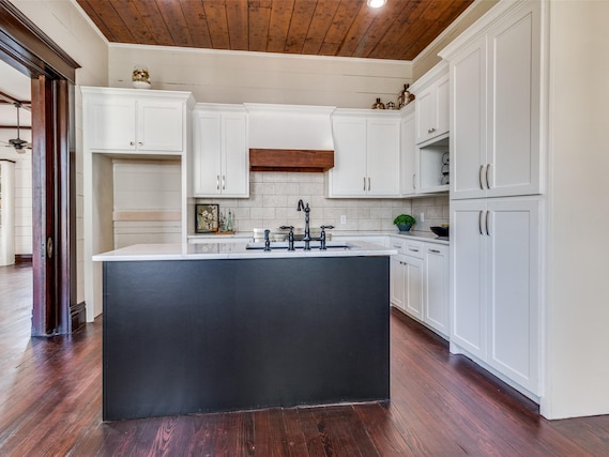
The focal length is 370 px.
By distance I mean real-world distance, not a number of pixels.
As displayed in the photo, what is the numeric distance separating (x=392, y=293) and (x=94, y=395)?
3107 millimetres

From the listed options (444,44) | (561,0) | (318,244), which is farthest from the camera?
(444,44)

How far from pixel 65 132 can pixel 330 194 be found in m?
2.77

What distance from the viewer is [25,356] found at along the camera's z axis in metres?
2.92

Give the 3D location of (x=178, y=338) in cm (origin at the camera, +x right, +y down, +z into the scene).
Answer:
(-70, 61, 207)

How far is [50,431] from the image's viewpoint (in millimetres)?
1926

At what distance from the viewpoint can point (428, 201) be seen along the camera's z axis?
4454mm

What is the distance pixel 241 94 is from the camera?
4623mm

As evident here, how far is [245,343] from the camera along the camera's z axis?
83.5 inches

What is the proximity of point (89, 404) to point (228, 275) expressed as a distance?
3.76 feet

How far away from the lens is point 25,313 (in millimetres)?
4176

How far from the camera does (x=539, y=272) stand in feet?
6.69

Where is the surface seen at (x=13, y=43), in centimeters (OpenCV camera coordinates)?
(-209, -133, 269)

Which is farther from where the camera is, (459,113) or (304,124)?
(304,124)

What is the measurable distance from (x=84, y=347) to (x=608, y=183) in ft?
12.7

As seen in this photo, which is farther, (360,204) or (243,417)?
(360,204)

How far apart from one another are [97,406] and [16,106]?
635 cm

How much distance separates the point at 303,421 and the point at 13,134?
30.9 feet

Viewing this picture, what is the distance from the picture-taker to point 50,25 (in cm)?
311

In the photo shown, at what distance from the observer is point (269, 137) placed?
4241 mm

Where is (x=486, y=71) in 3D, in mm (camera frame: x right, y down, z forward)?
(1224, -1059, 2489)

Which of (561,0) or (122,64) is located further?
(122,64)

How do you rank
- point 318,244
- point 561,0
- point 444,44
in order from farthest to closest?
point 444,44
point 318,244
point 561,0
